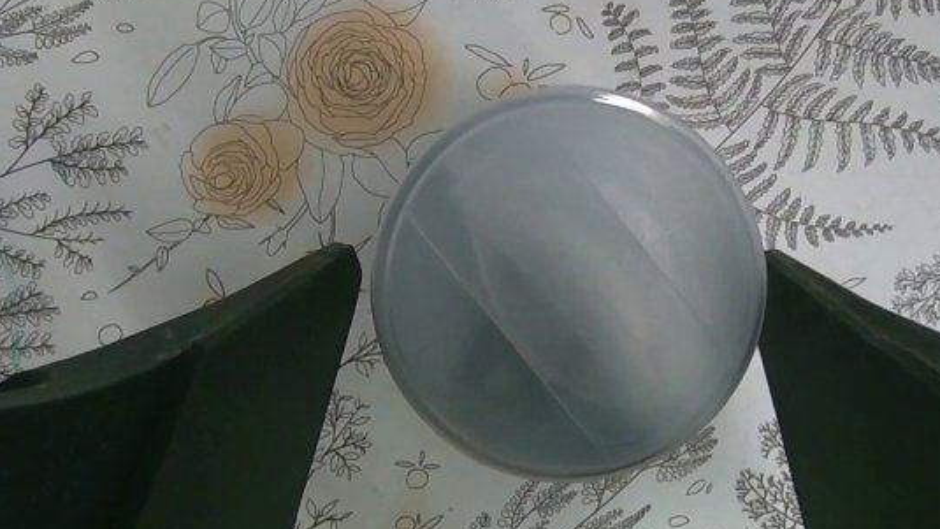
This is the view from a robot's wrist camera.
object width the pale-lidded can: 6.8 cm
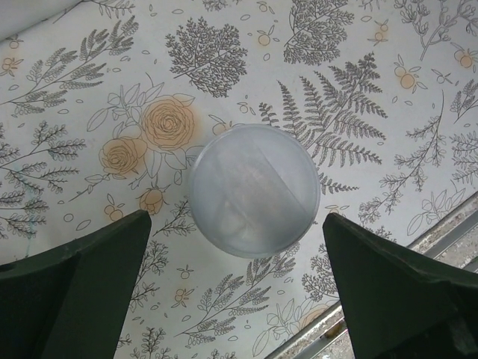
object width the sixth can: 6.7 cm
